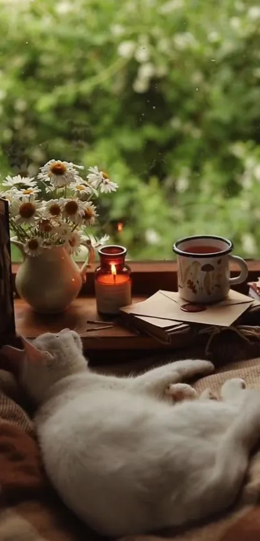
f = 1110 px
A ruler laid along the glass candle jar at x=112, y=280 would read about 0.1 m.
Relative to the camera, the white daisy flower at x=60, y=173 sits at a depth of 1.5 m.
